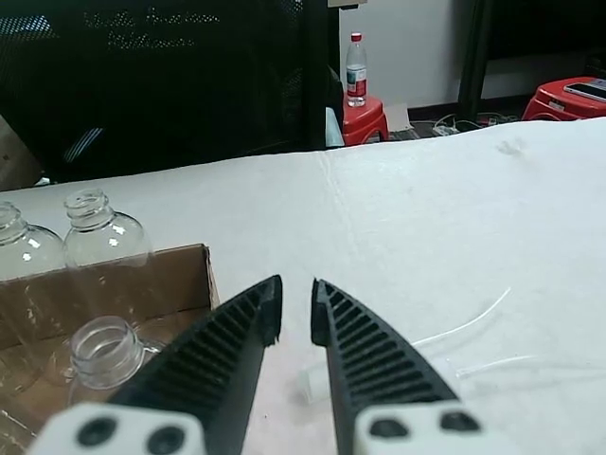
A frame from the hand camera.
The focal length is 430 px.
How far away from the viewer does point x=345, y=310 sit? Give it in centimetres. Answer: 12.1
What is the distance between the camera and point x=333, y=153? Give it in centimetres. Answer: 45.6
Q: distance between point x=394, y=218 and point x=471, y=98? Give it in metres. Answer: 1.911
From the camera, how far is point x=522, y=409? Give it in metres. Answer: 0.219
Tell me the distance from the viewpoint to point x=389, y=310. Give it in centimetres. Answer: 27.9
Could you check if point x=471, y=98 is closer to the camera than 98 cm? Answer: No.
